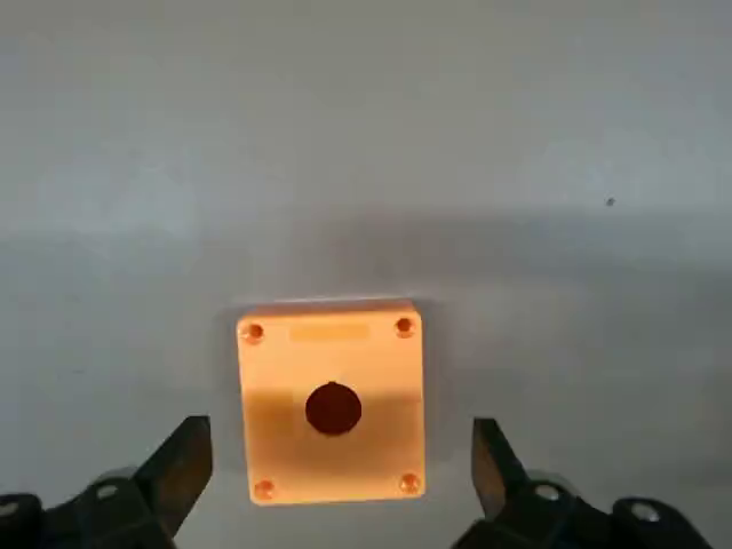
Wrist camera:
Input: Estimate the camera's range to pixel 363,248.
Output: 7.6 in.
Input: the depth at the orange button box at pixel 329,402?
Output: 6.9 in.
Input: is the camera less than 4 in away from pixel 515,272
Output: No.
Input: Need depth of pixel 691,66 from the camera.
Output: 7.4 in.
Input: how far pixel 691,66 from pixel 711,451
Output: 6.9 in.
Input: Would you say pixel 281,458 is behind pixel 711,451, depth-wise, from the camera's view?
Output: No.
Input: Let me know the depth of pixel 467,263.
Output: 7.7 in.
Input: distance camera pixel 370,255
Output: 7.6 in.
